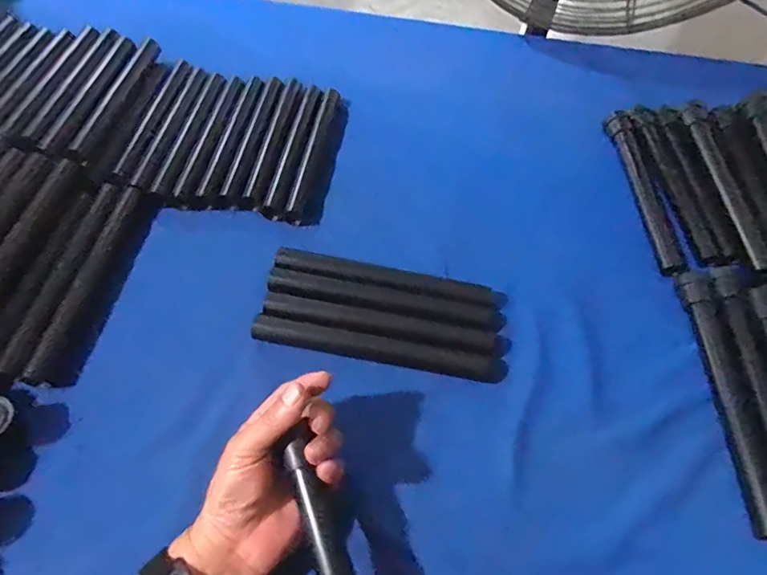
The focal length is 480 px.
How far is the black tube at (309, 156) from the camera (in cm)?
59.1
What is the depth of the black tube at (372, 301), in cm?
47.1
